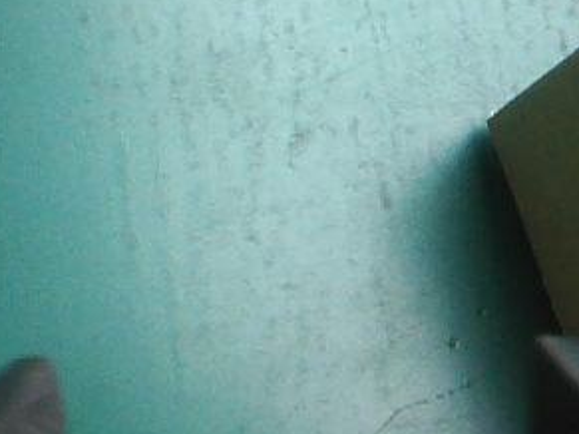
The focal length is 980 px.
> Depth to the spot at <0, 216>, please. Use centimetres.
28.8 cm
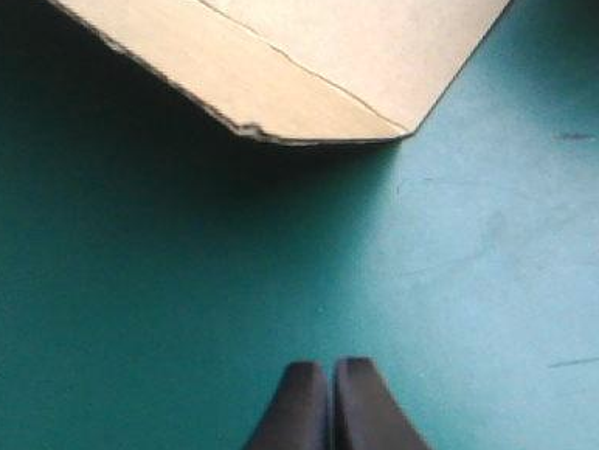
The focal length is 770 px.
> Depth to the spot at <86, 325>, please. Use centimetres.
22.0 cm
